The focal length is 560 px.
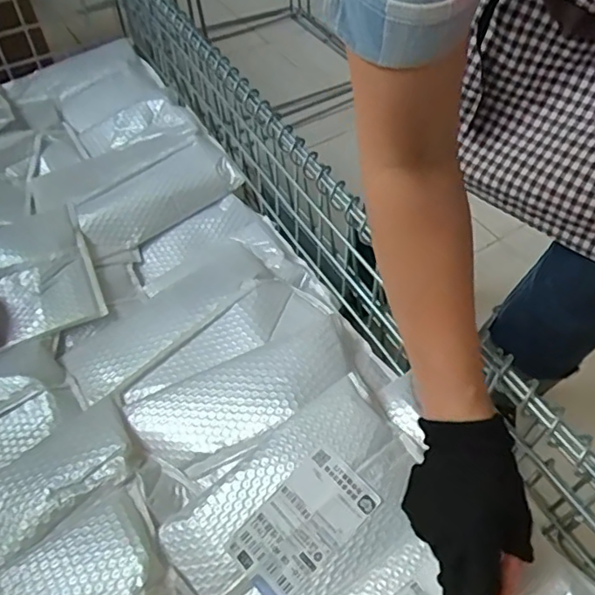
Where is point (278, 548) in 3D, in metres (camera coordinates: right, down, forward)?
(-0.016, 0.220, 0.488)

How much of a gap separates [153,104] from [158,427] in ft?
1.78

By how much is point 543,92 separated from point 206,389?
18.54 inches

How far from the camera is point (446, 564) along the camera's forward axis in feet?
1.26

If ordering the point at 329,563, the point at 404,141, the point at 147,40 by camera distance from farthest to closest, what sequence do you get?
the point at 147,40
the point at 329,563
the point at 404,141

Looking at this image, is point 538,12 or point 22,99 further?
point 22,99

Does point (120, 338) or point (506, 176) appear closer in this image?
point (506, 176)

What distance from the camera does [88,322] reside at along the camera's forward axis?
700mm

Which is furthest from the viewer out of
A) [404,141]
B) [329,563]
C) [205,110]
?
[205,110]

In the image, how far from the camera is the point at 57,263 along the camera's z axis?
72.2 cm

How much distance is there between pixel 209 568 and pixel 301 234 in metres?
0.40

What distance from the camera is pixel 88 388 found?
63.8 centimetres

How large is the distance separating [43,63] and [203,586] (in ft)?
2.85

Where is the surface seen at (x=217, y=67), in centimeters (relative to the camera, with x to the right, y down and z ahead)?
(-9.9, -28.5, 69.1)

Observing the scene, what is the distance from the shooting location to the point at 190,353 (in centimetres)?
64.3

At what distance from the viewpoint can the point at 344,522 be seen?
0.49 m

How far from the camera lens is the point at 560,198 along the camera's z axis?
1.869 feet

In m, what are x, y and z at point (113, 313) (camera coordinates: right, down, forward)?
(-0.235, 0.021, 0.713)

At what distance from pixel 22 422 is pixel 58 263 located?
216mm

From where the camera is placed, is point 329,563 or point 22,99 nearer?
point 329,563

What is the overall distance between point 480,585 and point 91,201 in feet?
2.21

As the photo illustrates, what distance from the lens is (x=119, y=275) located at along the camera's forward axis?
771 millimetres

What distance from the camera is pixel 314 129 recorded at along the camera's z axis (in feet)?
4.55
